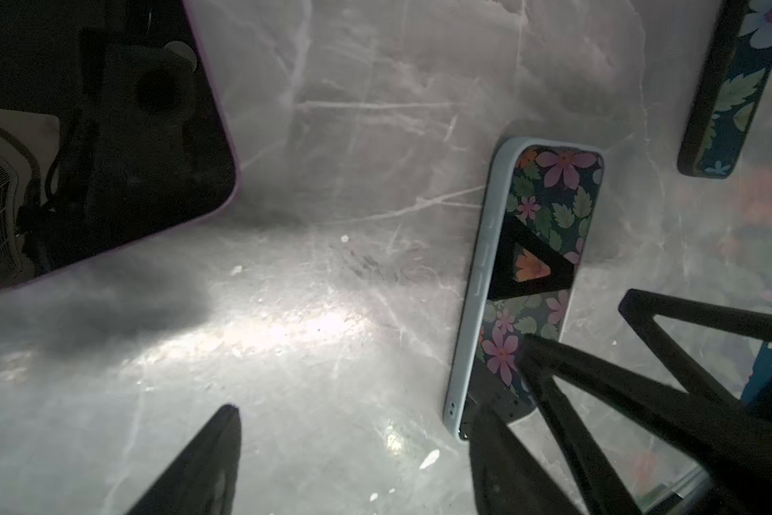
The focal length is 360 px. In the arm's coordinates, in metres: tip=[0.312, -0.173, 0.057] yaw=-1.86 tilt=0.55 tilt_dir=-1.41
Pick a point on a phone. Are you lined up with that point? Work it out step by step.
Phone: at (547, 176)
Where the gripper would land: (293, 339)
Gap right in the picture ≈ 0.124 m
Gap up in the picture ≈ 0.052 m
Picture right, in the arm's axes = (cos(yaw), sin(yaw)) = (cos(-1.86), sin(-1.86)) = (-0.285, -0.958)
Picture up, in the arm's axes = (-sin(yaw), cos(yaw)) = (0.958, -0.285)
Move = gap right × picture right + gap up × picture up = 0.124 × (-0.285, -0.958) + 0.052 × (0.958, -0.285) = (0.014, -0.134) m
Target = tip + move = (0.312, -0.173) + (0.014, -0.134) = (0.326, -0.307) m
Length of the move = √(0.014² + (-0.134)²) = 0.135 m
Lined up (within 0.02 m)? 0.135 ≥ 0.02, so no
